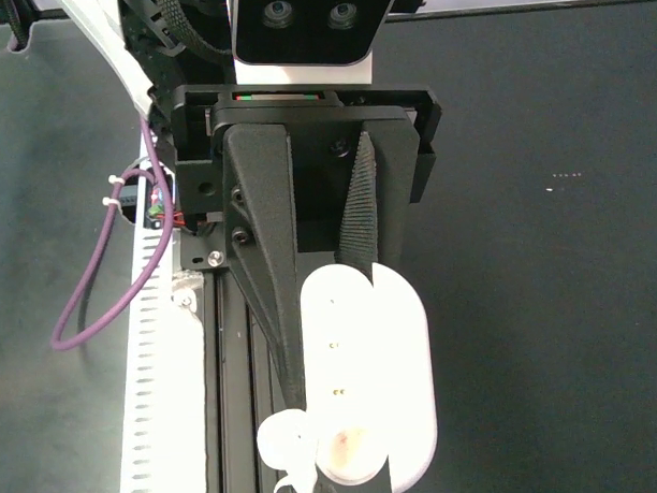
- pixel (485, 78) z-depth: 57.6 cm
- measured depth of pixel (134, 303): 43.1 cm
- lens-to-pixel (247, 419) distance: 39.1 cm
- pixel (262, 87) camera range: 16.1 cm
- viewer distance to pixel (388, 300): 14.5 cm
- pixel (304, 315) range from camera: 14.7 cm
- pixel (134, 303) ↔ pixel (388, 300) distance: 35.4 cm
- pixel (302, 53) depth value: 14.3 cm
